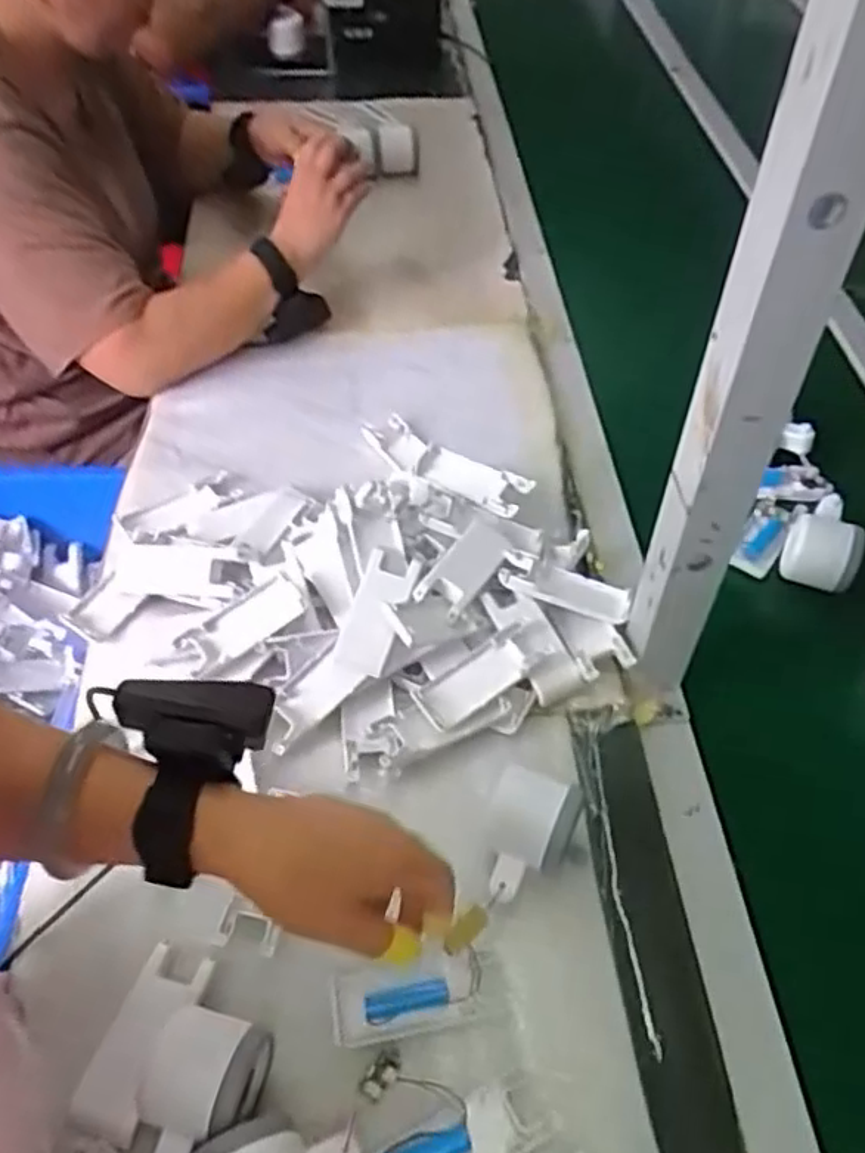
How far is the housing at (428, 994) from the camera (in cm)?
49.0
